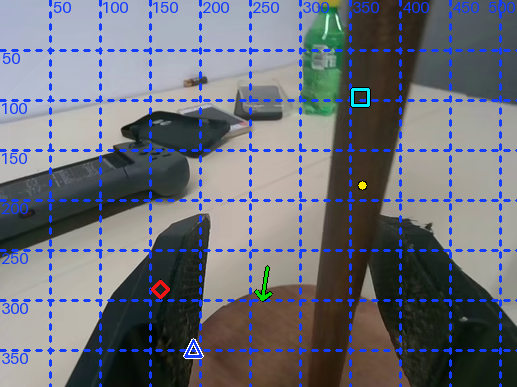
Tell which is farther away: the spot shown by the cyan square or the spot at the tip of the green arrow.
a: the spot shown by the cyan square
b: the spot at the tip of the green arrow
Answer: b
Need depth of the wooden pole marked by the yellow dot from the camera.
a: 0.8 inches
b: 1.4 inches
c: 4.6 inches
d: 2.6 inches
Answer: d
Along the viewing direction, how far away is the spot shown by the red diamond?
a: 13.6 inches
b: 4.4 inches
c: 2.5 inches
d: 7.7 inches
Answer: c
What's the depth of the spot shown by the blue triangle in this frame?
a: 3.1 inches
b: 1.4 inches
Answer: a
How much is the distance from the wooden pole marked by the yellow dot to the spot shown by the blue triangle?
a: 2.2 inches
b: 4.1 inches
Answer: a
